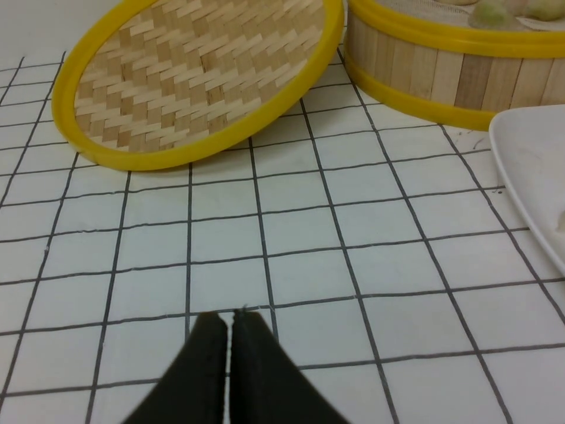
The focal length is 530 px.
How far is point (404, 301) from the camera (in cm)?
29.1
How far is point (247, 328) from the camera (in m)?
0.11
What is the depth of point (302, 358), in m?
0.27
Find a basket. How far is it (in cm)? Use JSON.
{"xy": [432, 77], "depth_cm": 38.7}
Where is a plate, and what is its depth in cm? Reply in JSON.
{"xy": [538, 158], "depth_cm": 35.5}
